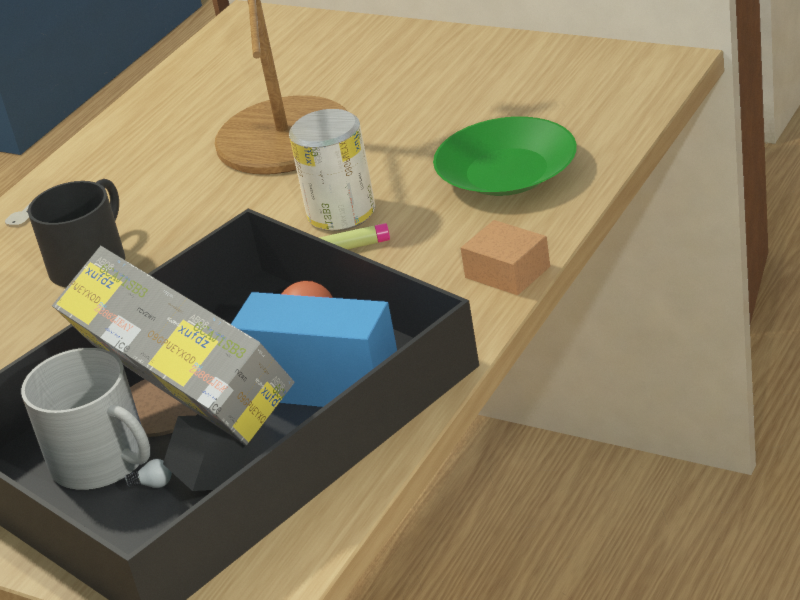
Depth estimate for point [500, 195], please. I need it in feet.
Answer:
About 5.9 ft
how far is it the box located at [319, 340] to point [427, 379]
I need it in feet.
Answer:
About 0.3 ft
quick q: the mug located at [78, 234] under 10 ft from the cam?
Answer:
Yes
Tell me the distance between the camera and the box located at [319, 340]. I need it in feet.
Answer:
About 5.0 ft
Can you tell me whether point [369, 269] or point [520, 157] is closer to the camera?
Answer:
Point [369, 269]
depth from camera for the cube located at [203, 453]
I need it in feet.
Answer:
About 4.7 ft
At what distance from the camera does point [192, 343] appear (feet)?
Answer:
About 4.7 ft
